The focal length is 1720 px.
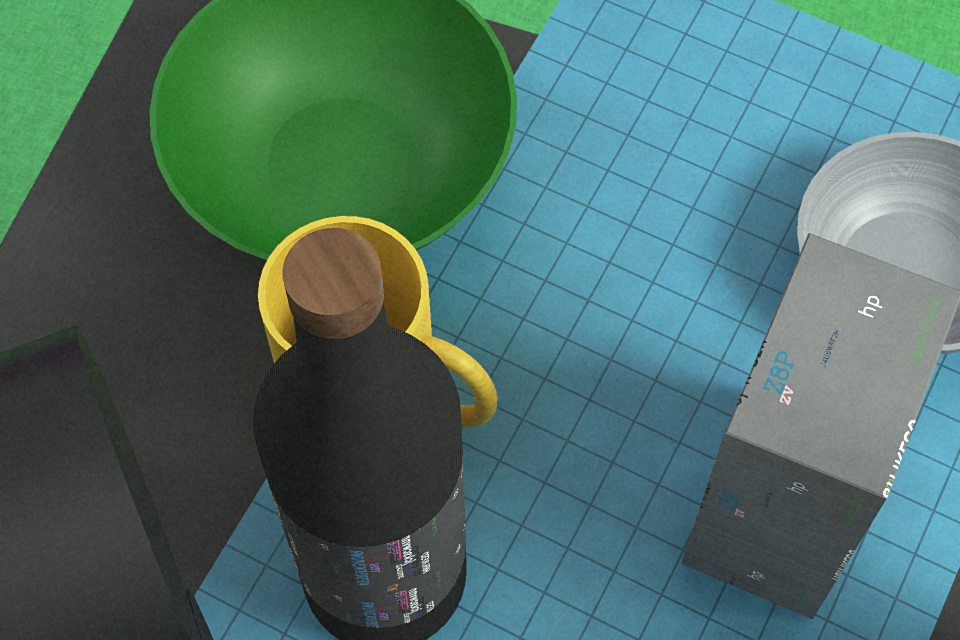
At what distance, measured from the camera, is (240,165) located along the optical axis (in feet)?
2.89

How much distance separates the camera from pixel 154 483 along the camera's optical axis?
814mm

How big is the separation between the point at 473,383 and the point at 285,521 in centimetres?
12.0

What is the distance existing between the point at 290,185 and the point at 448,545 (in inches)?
10.17

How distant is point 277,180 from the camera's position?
2.890 feet

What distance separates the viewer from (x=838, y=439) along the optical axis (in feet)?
2.13

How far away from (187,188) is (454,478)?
263 mm

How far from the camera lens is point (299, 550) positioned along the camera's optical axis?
2.241 feet

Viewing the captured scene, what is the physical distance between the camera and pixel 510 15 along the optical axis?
177.1 cm

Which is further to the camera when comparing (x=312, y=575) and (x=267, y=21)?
(x=267, y=21)

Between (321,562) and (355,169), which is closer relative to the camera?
(321,562)

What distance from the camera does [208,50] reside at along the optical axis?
2.864ft

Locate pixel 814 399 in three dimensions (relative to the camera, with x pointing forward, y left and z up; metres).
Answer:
(0.655, -0.128, -0.030)

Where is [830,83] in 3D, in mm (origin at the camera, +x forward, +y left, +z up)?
(910, -186, 125)

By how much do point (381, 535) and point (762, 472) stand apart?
15.1cm

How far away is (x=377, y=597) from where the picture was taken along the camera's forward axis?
0.70 metres

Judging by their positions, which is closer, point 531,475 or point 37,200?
point 531,475
